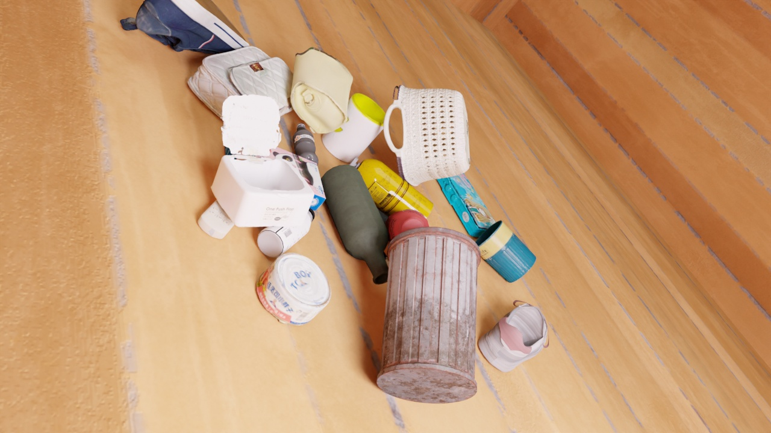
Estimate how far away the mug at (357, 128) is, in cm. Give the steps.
Opposite edges: (375, 101), (335, 157)
Real span ≈ 13.0 cm
Apparent span = √((375 − 335)² + (157 − 101)²) = 69 px
Focal length ≈ 550 px
Distance = focal length × real span / apparent span = 550 × 13.0 / 69 = 103.6 cm
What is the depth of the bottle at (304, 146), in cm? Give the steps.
Opposite edges: (299, 123), (317, 164)
Real span ≈ 7.8 cm
Apparent span = √((317 − 299)² + (164 − 123)²) = 45 px
Distance = focal length × real span / apparent span = 550 × 7.8 / 45 = 95.3 cm
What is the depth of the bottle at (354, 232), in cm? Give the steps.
Opposite edges: (335, 166), (384, 282)
Real span ≈ 19.7 cm
Apparent span = √((384 − 335)² + (282 − 166)²) = 126 px
Distance = focal length × real span / apparent span = 550 × 19.7 / 126 = 86.0 cm
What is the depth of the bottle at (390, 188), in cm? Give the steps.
Opposite edges: (358, 164), (426, 217)
Real span ≈ 15.6 cm
Apparent span = √((426 − 358)² + (217 − 164)²) = 86 px
Distance = focal length × real span / apparent span = 550 × 15.6 / 86 = 99.8 cm
